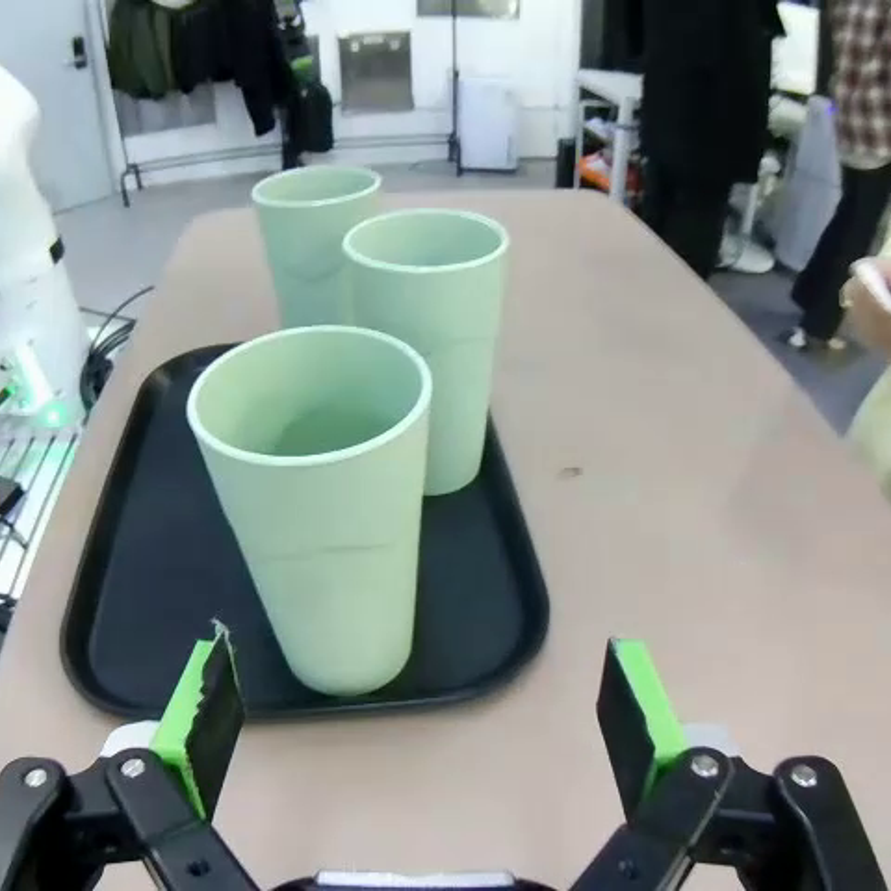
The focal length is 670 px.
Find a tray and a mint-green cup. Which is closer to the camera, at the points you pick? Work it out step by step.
Tray: pixel (164, 570), depth ≈ 37.8 cm
Mint-green cup: pixel (309, 418), depth ≈ 28.8 cm
Comparison: 28.8 < 37.8
Answer: mint-green cup
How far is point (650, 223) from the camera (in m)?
2.176
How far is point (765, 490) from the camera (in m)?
0.415
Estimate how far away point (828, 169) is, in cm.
225.5
